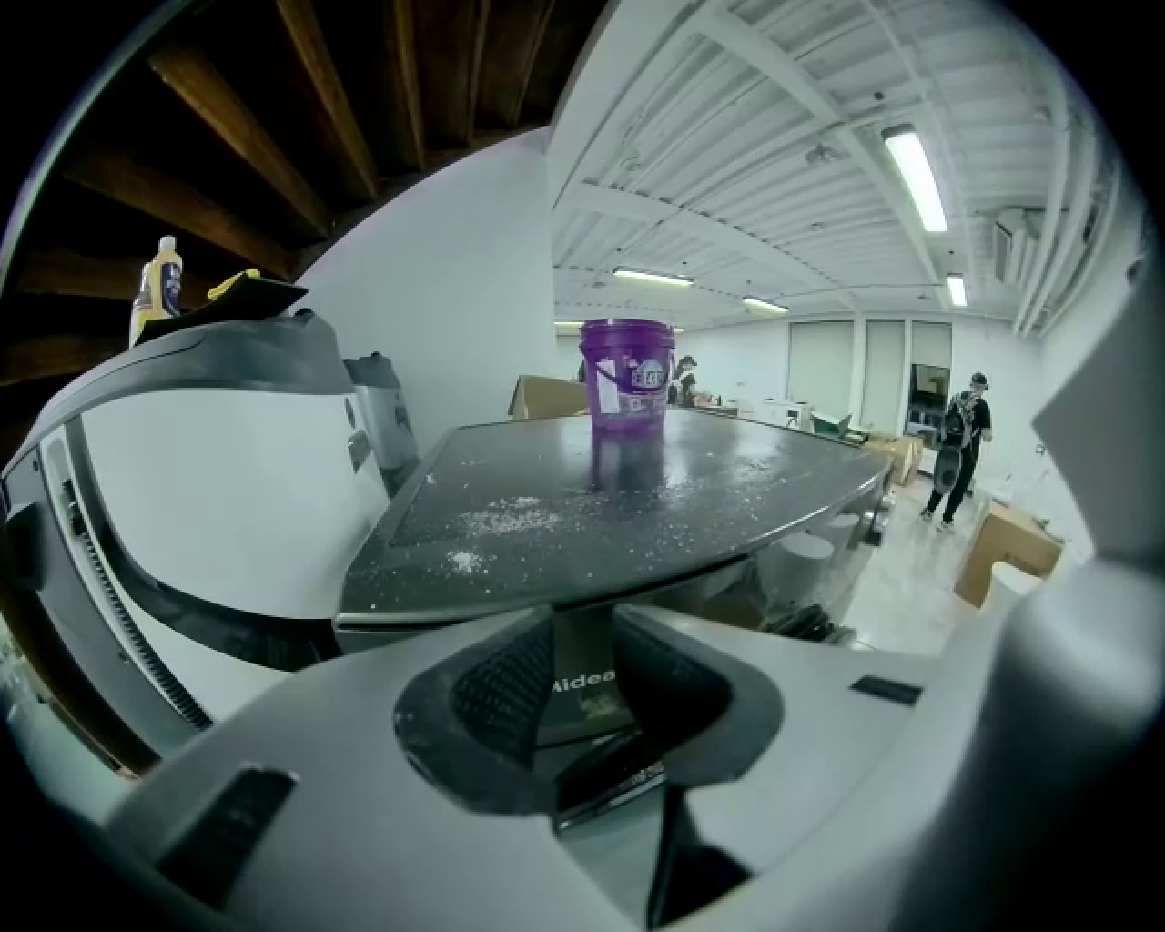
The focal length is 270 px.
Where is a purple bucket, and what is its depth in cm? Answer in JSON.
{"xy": [628, 354], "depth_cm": 41.6}
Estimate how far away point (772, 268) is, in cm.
282.5
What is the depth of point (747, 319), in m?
4.771
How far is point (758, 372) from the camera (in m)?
4.962
